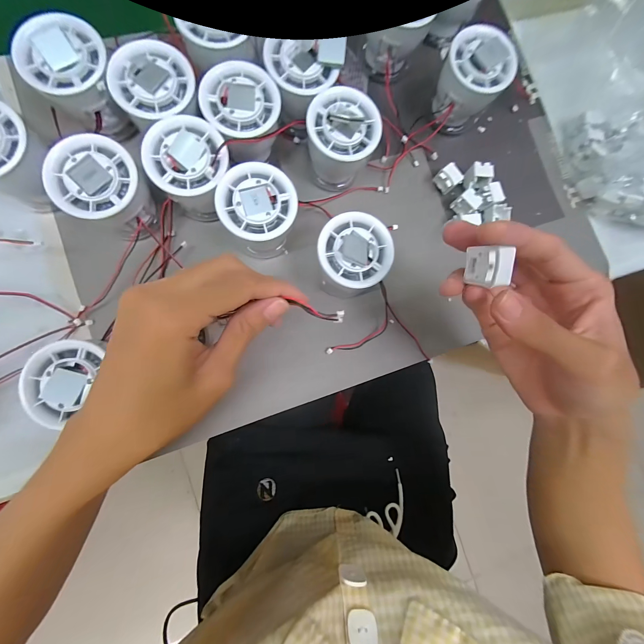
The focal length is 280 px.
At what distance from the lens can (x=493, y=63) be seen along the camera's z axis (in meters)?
0.23

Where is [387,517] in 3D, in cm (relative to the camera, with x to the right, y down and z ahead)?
(8.6, 25.7, 36.8)

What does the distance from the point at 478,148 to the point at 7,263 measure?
1.466 feet

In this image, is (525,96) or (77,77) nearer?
(77,77)

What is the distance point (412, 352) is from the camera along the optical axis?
0.853ft

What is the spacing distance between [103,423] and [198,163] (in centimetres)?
17.4

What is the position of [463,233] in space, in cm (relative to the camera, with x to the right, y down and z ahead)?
(7.6, -4.7, 15.0)

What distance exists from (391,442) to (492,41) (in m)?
0.47

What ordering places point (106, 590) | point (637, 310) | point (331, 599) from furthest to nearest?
point (637, 310), point (106, 590), point (331, 599)

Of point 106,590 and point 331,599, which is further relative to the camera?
point 106,590

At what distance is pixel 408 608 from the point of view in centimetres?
20.5

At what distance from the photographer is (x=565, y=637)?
23.1cm

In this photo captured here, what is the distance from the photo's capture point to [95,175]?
189 millimetres

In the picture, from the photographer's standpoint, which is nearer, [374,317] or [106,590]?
[374,317]

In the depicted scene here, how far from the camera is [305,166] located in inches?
10.45

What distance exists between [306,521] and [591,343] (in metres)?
0.35

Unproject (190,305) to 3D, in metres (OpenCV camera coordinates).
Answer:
(-0.059, -0.007, 0.126)

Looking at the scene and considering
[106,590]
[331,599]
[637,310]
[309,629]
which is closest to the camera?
[309,629]

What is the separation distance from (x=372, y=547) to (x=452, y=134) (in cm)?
41.3

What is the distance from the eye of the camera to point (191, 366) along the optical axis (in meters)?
0.14

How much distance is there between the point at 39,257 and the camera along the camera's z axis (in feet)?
0.77

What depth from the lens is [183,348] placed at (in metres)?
0.13

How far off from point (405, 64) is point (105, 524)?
2.182 ft
